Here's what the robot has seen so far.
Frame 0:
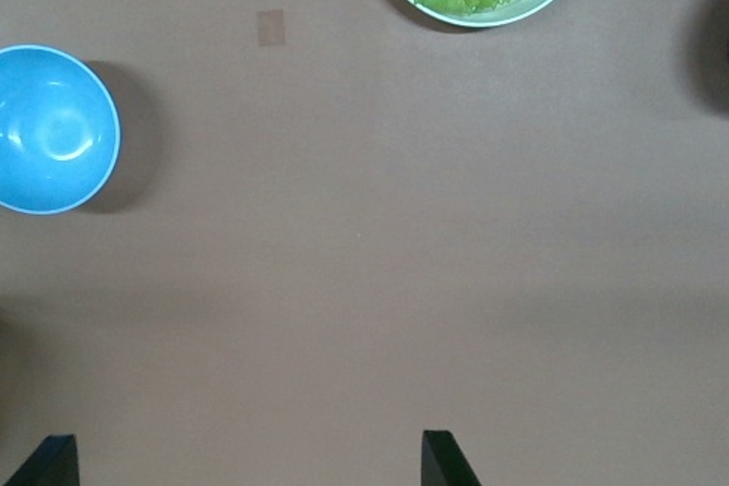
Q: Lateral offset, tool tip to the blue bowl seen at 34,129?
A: Left: 213 millimeters
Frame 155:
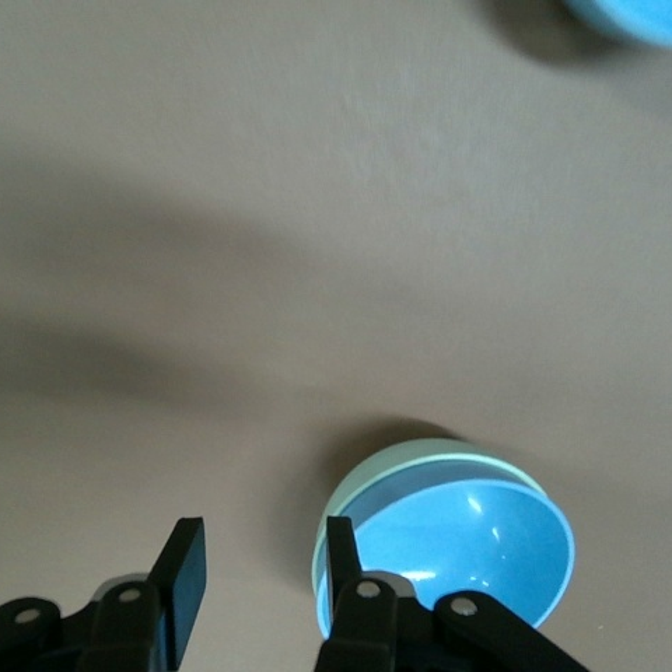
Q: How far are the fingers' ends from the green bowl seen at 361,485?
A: 119 millimeters
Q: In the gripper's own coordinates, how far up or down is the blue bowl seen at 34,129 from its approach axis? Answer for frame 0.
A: Up: 114 millimeters
